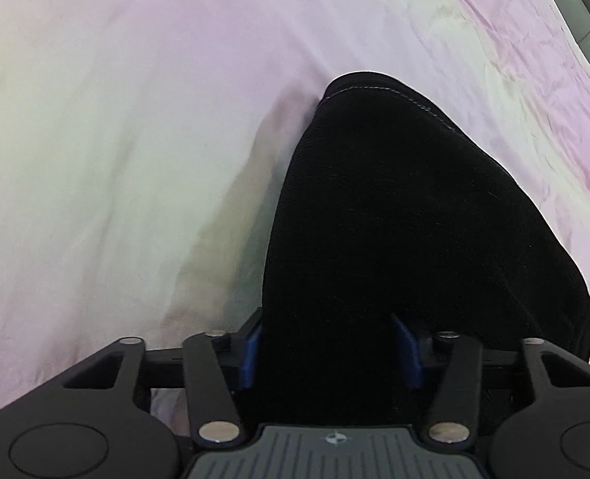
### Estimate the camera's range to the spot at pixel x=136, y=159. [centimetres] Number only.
14.5

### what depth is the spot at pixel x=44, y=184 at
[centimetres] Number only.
11.8

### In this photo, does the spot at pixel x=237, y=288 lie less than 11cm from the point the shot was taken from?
No

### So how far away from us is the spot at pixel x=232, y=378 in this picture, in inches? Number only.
3.8

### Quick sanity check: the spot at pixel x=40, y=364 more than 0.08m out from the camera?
Yes

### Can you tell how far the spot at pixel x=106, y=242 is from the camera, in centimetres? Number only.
13.0

